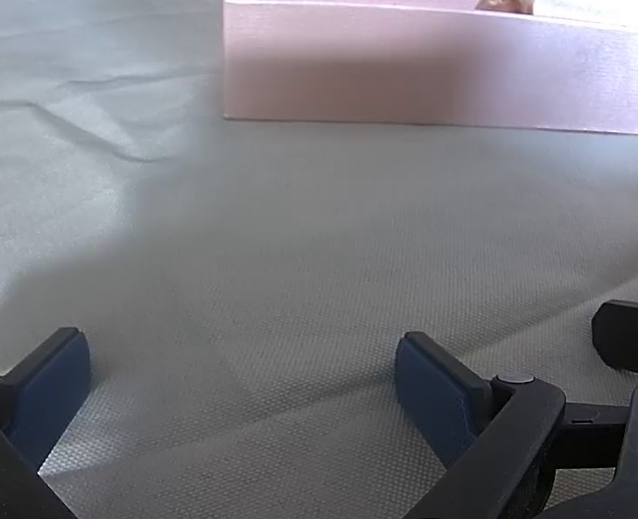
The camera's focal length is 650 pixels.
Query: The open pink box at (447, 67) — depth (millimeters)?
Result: 245 millimeters.
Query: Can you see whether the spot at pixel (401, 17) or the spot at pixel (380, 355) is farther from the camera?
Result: The spot at pixel (401, 17).
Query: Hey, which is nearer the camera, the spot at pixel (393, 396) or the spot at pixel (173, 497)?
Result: The spot at pixel (173, 497).
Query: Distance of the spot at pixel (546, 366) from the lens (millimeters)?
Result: 172 millimeters.
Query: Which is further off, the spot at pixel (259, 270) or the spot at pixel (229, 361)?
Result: The spot at pixel (259, 270).
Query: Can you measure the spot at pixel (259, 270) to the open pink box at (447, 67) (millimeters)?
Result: 116 millimeters.
